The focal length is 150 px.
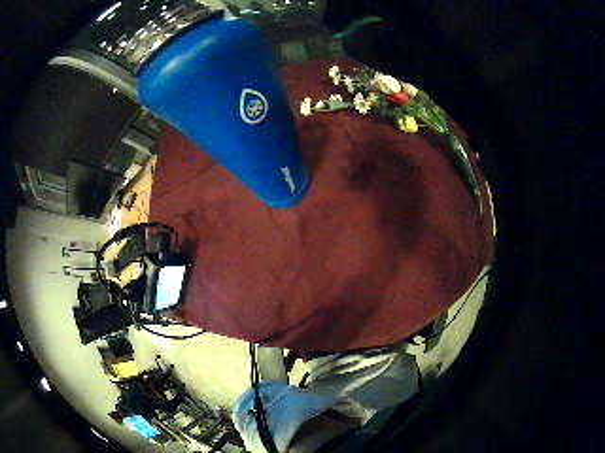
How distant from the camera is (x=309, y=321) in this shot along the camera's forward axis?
21.5cm

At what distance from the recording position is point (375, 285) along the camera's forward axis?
17.3 centimetres

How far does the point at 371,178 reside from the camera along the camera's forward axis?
0.605 feet

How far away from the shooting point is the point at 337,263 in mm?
204

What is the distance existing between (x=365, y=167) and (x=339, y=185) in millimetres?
57

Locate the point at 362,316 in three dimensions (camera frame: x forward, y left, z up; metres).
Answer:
(0.176, -0.160, -0.133)

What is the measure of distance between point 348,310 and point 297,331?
9.5 centimetres

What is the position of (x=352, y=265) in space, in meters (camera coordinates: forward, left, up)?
(0.193, -0.139, -0.051)

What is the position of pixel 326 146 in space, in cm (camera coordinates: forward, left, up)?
(22.1, -11.7, 14.9)

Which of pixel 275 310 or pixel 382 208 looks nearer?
pixel 382 208

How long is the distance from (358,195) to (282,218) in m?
0.129

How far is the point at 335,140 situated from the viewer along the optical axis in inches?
8.39

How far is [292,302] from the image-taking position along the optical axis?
232mm

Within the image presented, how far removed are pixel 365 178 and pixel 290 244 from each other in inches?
6.45

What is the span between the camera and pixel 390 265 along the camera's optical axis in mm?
165

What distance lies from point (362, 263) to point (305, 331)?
14.8 centimetres

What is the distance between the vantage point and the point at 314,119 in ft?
0.759

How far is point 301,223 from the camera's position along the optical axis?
0.773 ft

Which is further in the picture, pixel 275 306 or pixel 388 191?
pixel 275 306

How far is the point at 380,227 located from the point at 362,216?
0.034 m
